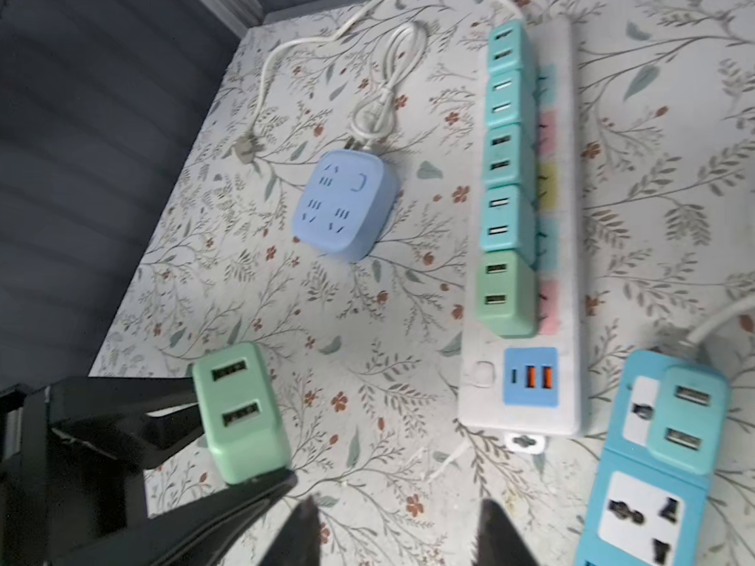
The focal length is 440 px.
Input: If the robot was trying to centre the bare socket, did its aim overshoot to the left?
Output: Yes.
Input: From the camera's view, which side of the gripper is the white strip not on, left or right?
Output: Left.
